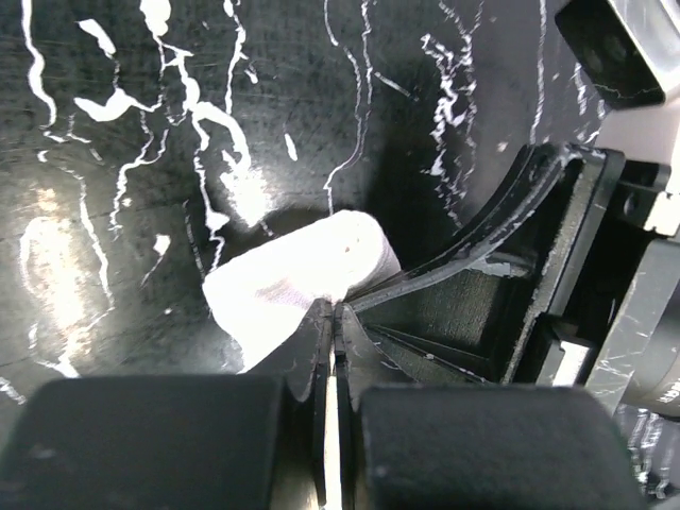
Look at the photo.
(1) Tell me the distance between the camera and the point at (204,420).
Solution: 3.3 centimeters
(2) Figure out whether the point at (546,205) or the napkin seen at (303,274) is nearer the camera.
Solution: the point at (546,205)
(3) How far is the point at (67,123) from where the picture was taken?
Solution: 13.0 centimeters
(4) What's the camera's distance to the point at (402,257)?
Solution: 18.9 centimeters
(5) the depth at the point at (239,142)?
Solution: 15.0 centimeters
